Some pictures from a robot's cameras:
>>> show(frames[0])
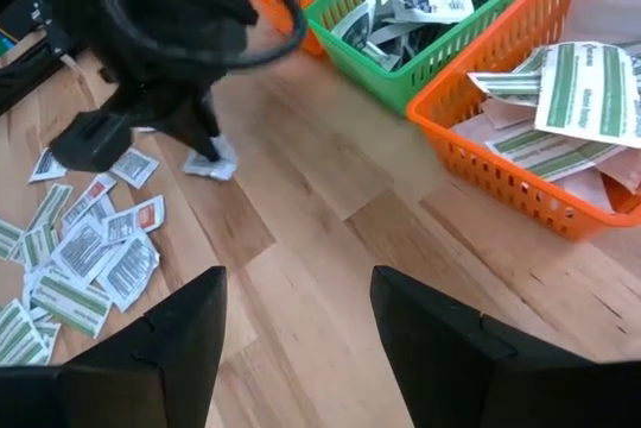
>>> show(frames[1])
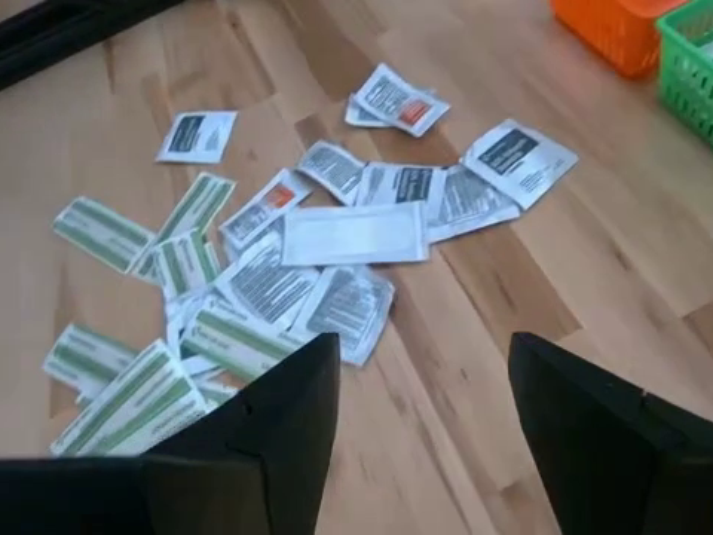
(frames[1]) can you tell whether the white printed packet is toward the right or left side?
left
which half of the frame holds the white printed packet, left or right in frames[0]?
left
